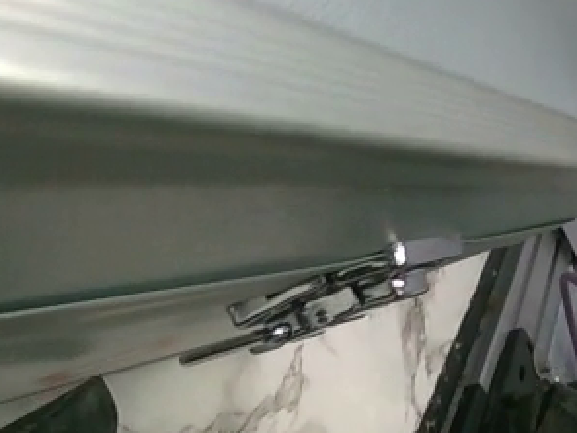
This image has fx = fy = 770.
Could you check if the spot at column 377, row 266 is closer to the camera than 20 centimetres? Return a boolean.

true

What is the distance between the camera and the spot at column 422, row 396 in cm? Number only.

38.6

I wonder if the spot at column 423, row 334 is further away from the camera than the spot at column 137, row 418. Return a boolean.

true

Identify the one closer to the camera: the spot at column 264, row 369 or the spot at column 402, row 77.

spot at column 402, row 77

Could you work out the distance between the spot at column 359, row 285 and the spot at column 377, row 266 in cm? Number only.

0.5

